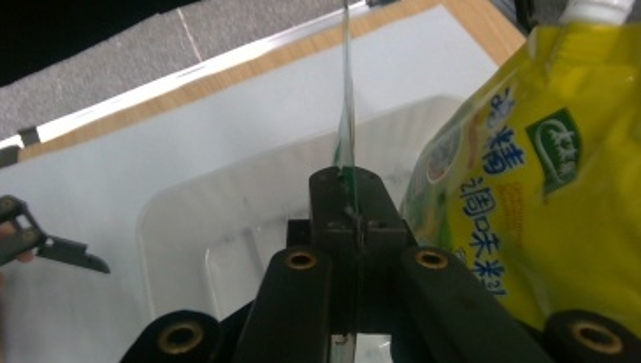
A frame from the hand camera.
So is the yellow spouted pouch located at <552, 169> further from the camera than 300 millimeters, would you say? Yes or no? No.
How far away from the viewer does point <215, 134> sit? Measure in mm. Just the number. 364
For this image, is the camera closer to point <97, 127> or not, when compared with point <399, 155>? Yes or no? No.
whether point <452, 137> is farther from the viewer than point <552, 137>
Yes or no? Yes.
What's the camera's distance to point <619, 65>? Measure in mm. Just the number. 138
